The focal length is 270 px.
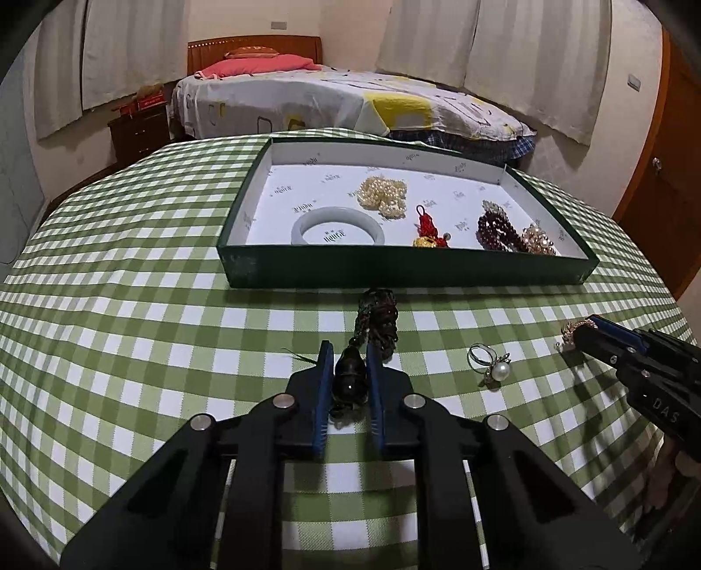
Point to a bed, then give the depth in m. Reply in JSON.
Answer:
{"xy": [329, 101], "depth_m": 0.508}

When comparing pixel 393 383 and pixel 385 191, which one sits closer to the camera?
pixel 393 383

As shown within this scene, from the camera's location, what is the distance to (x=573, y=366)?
5.57 inches

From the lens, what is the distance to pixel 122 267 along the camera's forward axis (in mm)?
163

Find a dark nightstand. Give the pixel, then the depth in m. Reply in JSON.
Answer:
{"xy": [140, 132], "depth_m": 1.233}

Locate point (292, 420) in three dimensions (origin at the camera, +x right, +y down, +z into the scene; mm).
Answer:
(-17, 40, 70)

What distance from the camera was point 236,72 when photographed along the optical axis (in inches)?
51.89

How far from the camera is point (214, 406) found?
0.111 meters

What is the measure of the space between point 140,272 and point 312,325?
0.145 meters

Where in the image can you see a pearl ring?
[493,364]

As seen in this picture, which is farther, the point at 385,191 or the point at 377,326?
the point at 385,191

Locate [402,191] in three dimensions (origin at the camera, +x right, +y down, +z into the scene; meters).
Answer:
(0.052, -0.092, 0.257)

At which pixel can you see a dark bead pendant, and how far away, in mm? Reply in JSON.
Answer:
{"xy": [349, 377], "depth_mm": 106}

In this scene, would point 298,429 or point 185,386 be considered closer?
point 298,429

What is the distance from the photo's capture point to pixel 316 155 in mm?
300

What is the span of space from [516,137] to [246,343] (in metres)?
1.537

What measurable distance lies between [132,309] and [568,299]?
0.357 metres

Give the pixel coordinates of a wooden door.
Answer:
(657, 176)

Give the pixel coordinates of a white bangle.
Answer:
(338, 216)

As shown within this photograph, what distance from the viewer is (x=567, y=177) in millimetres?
1185

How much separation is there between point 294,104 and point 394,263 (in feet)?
2.111

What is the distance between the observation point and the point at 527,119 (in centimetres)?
116.9

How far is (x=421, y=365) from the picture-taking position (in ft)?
0.459
